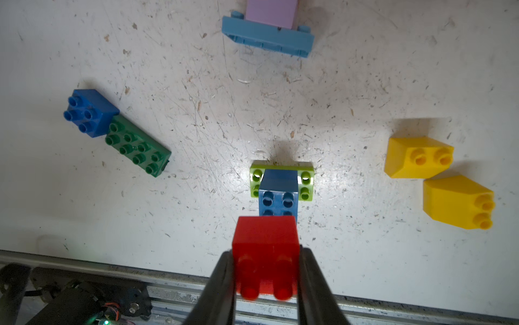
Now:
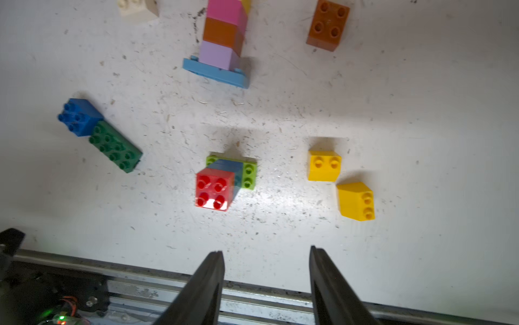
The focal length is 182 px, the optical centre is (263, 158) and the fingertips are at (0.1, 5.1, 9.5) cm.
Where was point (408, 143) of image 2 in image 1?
out of view
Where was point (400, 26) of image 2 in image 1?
out of view
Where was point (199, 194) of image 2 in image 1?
[263, 211]
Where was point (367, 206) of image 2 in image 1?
[482, 211]
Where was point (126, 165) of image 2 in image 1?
[153, 168]
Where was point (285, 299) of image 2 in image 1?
[345, 306]
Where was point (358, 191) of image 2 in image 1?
[471, 192]
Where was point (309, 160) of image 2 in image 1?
[390, 151]
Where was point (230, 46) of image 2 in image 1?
out of view
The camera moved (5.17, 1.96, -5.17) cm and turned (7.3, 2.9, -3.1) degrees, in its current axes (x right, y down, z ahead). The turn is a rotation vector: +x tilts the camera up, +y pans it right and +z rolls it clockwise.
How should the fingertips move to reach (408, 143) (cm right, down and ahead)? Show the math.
Match in image 1: out of view, so can't triangulate
Depth by eye ≈ 21.2 cm
Right of the camera = (x − centre x) × depth / focal length = (408 − 263) × 21.2 / 182 = 16.9 cm
Down from the camera = (y − centre y) × depth / focal length = (143 − 158) × 21.2 / 182 = -1.7 cm
Offset = (right, down, depth) − fingertips = (16.9, -1.7, 21.2) − (0.1, 5.1, 9.5) = (16.8, -6.8, 11.7) cm
Is that point where the fingertips would close? no
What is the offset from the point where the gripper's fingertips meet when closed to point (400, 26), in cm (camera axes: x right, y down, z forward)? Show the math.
Match in image 1: out of view, so can't triangulate
Depth by eye ≈ 19.2 cm
Right of the camera ≈ 14.5 cm
Down from the camera ≈ -13.1 cm
Offset = (right, down, depth) − fingertips = (14.5, -13.1, 19.2) − (0.1, 5.1, 9.5) = (14.4, -18.2, 9.7) cm
Is that point where the fingertips would close? no
